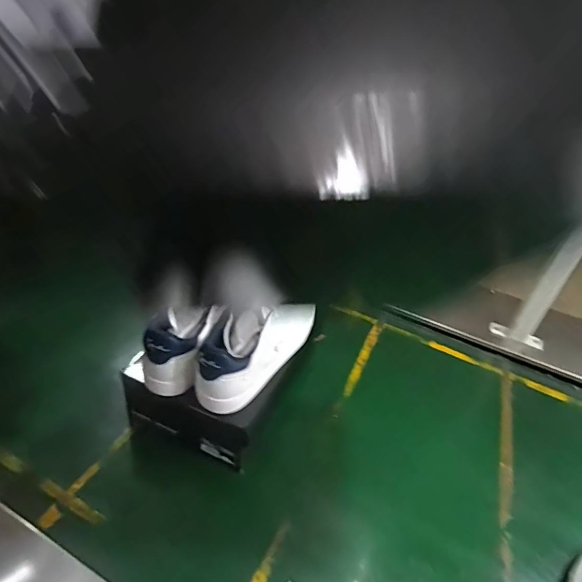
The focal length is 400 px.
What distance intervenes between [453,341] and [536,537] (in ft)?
1.36

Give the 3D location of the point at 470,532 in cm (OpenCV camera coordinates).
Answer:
(27.5, 37.0, 61.8)

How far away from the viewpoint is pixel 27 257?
0.41 m

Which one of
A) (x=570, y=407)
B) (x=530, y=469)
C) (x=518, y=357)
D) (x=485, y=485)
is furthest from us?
(x=518, y=357)

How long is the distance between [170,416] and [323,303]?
0.42m

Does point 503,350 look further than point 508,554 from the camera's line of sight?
Yes

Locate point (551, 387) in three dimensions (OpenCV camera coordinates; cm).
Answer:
(56.4, 20.9, 87.9)

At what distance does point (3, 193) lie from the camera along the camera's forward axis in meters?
0.32

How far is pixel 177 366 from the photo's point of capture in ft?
1.90

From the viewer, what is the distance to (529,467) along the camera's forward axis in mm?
766

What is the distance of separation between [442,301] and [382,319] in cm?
16.2

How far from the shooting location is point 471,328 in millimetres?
972

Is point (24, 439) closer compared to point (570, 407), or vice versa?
point (24, 439)

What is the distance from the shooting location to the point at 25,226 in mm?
370

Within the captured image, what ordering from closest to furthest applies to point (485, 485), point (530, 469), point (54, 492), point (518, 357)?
1. point (54, 492)
2. point (485, 485)
3. point (530, 469)
4. point (518, 357)

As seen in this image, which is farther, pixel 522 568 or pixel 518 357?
pixel 518 357

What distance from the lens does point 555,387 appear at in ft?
2.88

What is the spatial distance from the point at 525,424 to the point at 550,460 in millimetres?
75

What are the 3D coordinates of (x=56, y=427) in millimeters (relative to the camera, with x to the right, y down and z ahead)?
(-382, 223, 653)

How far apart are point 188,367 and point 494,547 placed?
524 mm

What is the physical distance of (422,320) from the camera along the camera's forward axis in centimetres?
98.0

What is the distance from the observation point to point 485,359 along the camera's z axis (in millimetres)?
921

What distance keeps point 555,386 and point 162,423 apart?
0.82m
